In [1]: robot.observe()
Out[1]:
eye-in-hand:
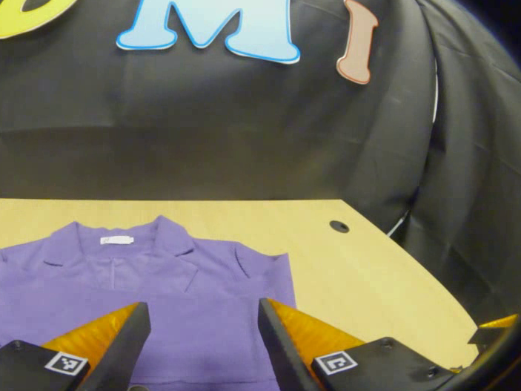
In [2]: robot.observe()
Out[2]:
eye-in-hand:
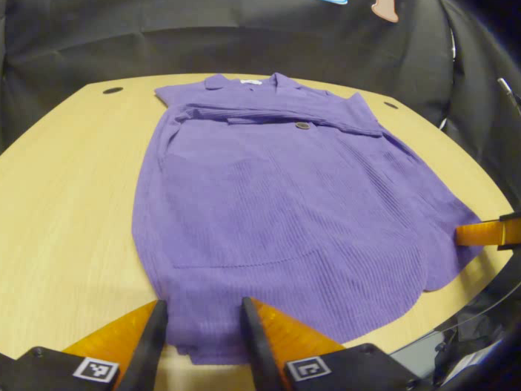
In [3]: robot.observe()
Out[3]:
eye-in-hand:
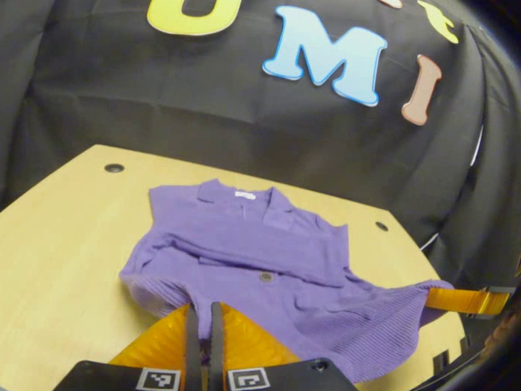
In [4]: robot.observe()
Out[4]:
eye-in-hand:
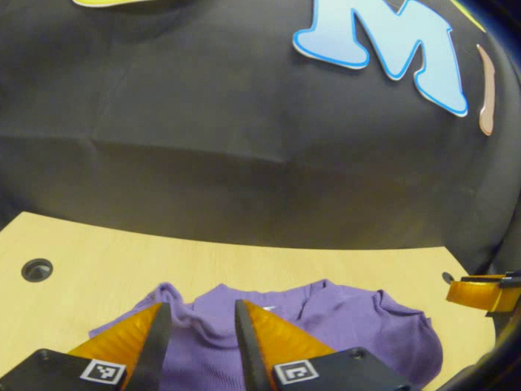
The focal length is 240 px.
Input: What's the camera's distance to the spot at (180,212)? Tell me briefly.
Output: The spot at (180,212) sits about 15.7in away.
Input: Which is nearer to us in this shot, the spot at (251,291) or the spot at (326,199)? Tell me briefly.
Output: The spot at (251,291) is nearer the lens.
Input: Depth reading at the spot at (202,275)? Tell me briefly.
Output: It's 12.8in away.
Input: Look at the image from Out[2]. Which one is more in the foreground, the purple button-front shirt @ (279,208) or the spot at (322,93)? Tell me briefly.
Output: The nearer one is the purple button-front shirt @ (279,208).
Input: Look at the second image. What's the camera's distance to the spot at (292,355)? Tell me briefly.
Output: Approximately 3.1in.
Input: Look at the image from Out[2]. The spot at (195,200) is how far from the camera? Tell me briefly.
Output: I'd estimate 9.0in.
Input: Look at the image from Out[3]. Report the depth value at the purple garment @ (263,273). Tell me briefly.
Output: I'd say 16.0in.
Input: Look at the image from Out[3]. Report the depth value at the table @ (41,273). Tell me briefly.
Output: Estimated at 9.1in.
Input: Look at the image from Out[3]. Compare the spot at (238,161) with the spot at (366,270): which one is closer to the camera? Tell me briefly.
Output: The spot at (366,270), it seems.
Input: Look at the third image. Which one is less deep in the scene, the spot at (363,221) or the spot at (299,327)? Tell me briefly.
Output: The spot at (299,327) is nearer.
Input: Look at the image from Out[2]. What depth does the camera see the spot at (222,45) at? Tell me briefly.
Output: I'd say 24.4in.
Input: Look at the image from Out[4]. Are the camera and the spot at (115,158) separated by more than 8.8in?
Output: Yes
